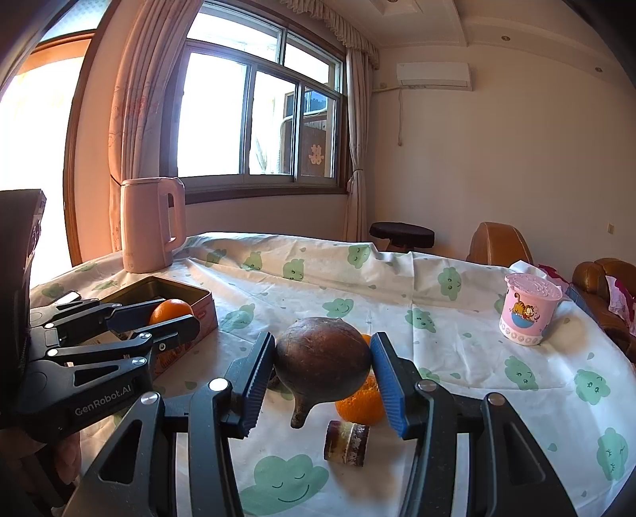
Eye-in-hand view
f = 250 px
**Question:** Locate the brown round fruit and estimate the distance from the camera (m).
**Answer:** x=322, y=359, 0.10 metres

